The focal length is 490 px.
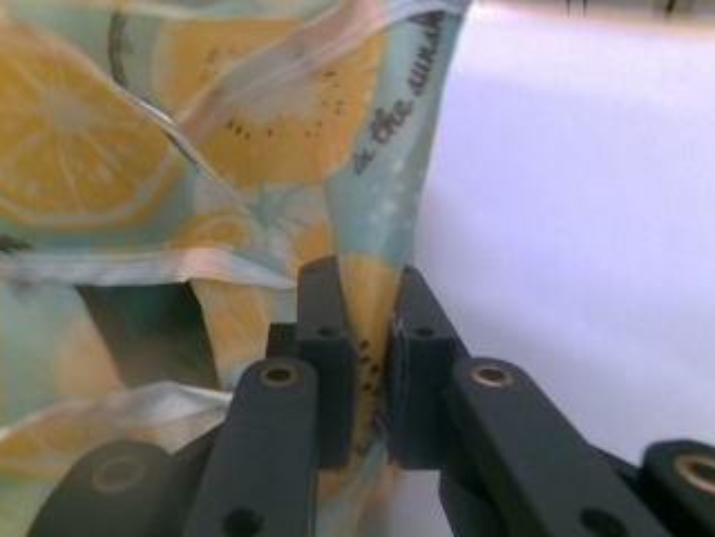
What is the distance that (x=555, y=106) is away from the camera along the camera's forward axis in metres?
0.265

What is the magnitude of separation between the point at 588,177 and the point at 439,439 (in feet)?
0.604

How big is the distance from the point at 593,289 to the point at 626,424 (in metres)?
0.051

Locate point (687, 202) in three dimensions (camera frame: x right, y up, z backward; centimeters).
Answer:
(13.2, 2.6, -20.7)

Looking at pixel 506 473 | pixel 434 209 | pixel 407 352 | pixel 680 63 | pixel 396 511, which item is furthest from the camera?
pixel 680 63

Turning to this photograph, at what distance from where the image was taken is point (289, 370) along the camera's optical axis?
71 millimetres

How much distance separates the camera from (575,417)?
6.05 inches

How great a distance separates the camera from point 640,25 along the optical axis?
1.032 ft

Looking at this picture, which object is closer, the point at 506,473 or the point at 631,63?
the point at 506,473

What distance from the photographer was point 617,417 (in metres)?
0.153

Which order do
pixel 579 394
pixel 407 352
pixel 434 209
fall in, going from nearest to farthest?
pixel 407 352
pixel 579 394
pixel 434 209

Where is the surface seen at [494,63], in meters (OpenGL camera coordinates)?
(0.082, 0.124, -0.302)

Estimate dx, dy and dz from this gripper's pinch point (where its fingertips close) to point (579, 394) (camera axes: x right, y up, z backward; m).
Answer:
(0.071, -0.033, -0.045)

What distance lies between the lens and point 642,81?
0.271m

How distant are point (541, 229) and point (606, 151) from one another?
0.062 metres

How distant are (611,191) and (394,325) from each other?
0.171 m

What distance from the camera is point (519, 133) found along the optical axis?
0.253 m

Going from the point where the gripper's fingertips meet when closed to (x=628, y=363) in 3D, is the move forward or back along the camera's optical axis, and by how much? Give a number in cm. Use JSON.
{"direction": "forward", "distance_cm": 5.1}

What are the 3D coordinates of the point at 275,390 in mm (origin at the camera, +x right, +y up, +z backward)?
(-11, -17, -66)

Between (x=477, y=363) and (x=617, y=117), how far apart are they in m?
0.226

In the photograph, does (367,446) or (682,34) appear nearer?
(367,446)

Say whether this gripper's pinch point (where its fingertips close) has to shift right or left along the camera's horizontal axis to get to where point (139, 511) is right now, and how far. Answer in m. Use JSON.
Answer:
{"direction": "left", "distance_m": 0.021}

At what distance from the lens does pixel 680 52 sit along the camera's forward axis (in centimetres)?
28.7

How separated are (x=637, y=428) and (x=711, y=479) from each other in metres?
0.103

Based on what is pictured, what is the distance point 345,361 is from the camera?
0.076m

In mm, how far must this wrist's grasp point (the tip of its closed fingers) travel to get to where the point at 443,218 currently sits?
115

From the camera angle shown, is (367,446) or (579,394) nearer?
(367,446)
